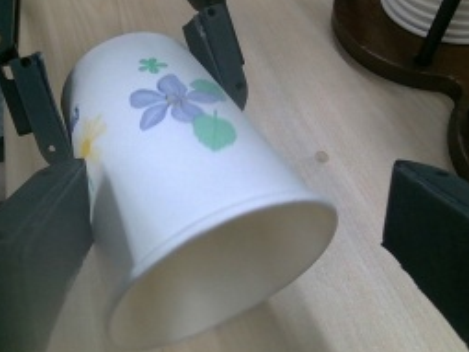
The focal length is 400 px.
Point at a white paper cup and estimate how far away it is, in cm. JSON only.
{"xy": [214, 225], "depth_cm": 7.7}
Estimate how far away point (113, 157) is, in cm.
10.0
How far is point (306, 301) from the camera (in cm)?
15.3
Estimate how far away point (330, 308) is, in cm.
15.0
